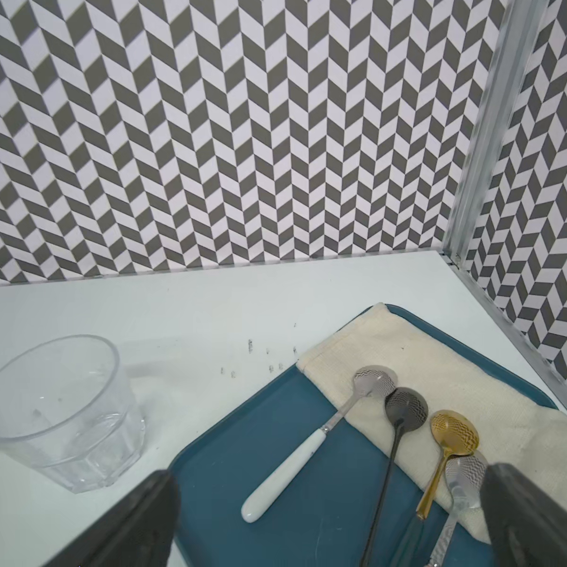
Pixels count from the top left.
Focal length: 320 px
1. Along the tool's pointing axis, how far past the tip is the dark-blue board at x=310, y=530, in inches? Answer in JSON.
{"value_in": 2.9}
